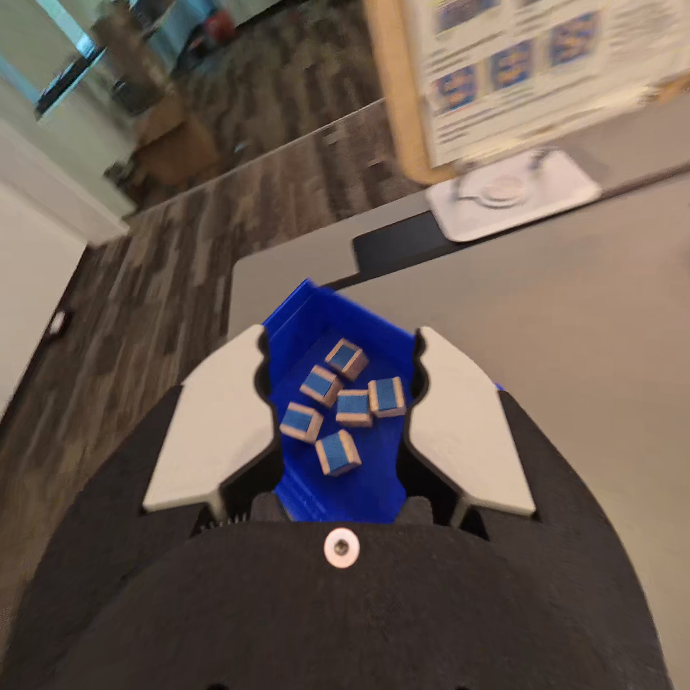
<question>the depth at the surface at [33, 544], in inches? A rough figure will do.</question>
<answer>around 53 in</answer>
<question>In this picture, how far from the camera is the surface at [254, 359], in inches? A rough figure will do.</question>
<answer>around 4 in</answer>
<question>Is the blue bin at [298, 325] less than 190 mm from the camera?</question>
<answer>no</answer>
